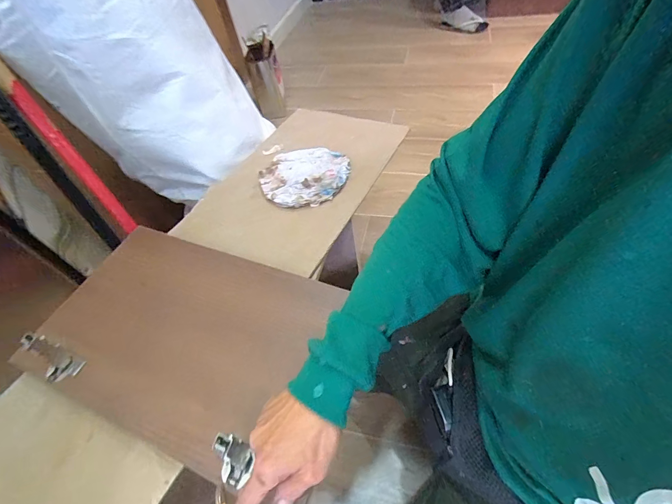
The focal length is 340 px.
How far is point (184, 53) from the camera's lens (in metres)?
0.670

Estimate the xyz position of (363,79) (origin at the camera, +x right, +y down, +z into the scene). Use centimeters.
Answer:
(12.9, -80.8, 157.8)

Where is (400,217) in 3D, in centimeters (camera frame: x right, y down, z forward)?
(6.8, -3.6, 35.5)

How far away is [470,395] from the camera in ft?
1.267

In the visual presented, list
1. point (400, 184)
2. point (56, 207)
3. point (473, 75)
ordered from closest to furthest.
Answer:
1. point (56, 207)
2. point (400, 184)
3. point (473, 75)

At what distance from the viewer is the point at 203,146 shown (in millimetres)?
756

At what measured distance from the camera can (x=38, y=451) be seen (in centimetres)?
41.4

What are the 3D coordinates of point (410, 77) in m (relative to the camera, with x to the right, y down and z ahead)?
(0.356, -0.841, 1.620)

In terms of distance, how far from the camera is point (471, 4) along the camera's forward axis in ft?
6.393

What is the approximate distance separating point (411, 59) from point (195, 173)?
137.2cm

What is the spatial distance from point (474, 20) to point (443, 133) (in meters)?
1.004

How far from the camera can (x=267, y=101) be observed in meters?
1.421

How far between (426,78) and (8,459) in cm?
185.4

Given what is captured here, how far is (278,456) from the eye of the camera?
294 millimetres

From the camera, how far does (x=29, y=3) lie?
496 mm

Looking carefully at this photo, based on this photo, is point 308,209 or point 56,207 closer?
point 308,209

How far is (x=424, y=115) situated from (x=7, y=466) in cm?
150.2

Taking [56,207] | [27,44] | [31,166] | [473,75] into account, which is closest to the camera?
[27,44]

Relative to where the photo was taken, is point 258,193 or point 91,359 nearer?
point 91,359

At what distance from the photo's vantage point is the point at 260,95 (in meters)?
1.355

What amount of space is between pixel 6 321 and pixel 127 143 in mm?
570

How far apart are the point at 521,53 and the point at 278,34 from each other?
139.4 centimetres

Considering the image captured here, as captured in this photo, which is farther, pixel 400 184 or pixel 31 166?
pixel 400 184
